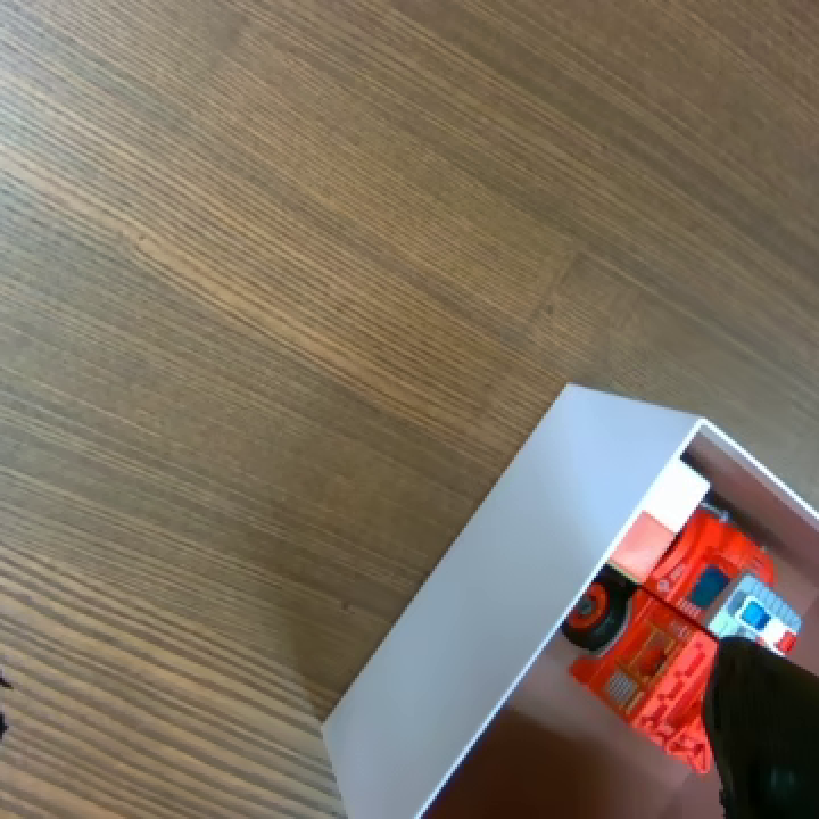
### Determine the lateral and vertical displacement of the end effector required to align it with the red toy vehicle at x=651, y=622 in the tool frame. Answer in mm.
121mm right and 138mm down.

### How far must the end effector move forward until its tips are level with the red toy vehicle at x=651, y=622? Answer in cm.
About 16.2cm.

